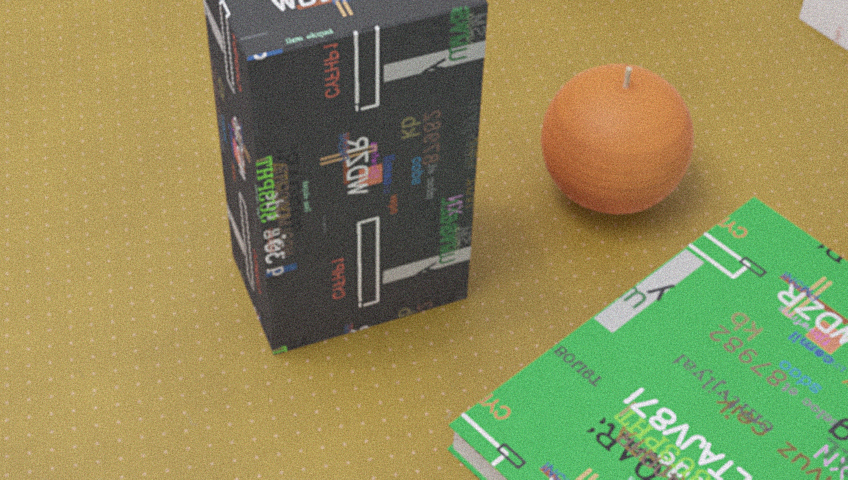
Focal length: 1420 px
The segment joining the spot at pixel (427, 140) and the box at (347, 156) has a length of 1.2 inches.
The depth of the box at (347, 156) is 20.5 inches.
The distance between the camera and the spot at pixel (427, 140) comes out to 20.9 inches.
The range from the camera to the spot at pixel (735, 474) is 21.1 inches.
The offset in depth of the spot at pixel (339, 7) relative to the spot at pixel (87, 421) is -3.0 inches.
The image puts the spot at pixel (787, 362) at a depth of 22.5 inches.
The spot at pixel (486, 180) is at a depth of 26.0 inches.
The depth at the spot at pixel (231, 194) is 22.8 inches.
